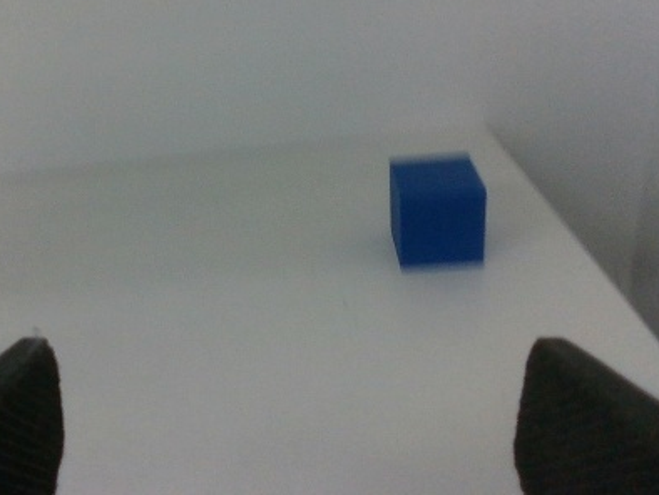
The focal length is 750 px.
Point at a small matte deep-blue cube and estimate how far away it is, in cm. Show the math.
Location: (437, 211)
Opposite edges: (434, 154), (443, 264)
Apparent span = √((443 − 434)² + (264 − 154)²) = 110 px
Real span ≈ 7.1 cm
Depth = focal length × real span ÷ apparent span = 750 × 7.1 ÷ 110 = 48.4 cm
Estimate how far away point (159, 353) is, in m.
0.419
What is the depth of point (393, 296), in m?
0.446
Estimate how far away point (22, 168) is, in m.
0.648
